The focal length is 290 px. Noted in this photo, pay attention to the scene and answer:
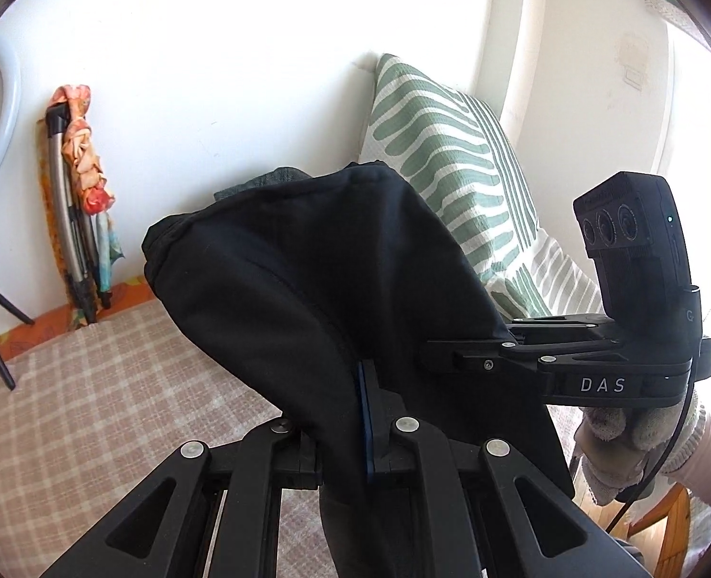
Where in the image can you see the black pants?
[312, 280]

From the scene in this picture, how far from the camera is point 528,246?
0.77 meters

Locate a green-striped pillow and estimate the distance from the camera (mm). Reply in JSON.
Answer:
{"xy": [450, 165], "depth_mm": 486}

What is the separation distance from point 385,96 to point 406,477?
60.1 cm

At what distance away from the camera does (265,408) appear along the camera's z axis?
0.28 metres

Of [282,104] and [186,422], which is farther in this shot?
[282,104]

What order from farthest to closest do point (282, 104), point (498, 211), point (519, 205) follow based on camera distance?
point (519, 205)
point (498, 211)
point (282, 104)

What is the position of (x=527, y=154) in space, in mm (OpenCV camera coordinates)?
(746, -576, 1010)

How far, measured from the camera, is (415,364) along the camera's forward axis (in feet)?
0.47

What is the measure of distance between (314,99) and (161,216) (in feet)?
1.12

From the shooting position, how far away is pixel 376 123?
510 millimetres

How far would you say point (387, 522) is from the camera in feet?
0.24

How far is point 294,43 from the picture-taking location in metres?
0.36

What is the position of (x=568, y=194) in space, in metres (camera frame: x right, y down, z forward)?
(0.890, -0.393, 0.940)

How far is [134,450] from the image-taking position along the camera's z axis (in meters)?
0.19

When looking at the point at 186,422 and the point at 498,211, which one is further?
the point at 498,211

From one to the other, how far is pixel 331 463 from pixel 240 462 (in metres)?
0.03

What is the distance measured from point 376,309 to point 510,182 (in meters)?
0.81

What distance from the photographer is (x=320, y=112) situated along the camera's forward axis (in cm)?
49.1
